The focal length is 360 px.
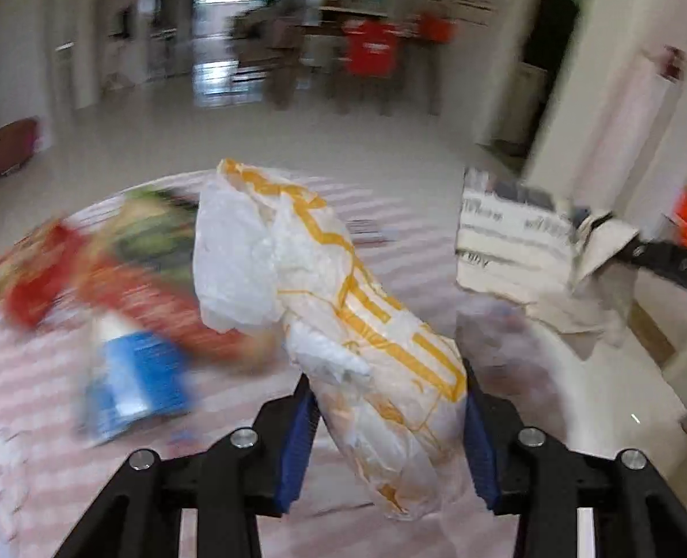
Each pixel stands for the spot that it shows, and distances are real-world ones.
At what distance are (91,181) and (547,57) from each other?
135.91 inches

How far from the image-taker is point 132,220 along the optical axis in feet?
0.840

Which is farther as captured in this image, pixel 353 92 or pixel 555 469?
pixel 353 92

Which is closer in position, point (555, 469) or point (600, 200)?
point (555, 469)

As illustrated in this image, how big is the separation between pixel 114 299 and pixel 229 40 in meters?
5.402

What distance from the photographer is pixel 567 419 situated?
0.186 m

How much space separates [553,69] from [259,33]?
3.983m

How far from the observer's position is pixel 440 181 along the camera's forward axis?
199.0cm

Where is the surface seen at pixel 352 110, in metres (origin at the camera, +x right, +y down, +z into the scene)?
(0.047, -1.446, 2.813)

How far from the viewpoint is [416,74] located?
127.49 inches

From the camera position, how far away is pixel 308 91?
316.5 cm

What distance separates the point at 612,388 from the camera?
1.015 metres

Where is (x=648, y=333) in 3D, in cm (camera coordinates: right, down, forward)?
(148.0, 27.1, 124.4)

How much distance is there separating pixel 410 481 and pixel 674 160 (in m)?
2.345

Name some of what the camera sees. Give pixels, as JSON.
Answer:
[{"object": "pink striped cloth", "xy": [8, 414]}]

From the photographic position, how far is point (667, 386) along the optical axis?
1013mm

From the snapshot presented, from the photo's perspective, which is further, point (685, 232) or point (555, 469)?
point (685, 232)

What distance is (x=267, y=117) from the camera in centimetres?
250.9
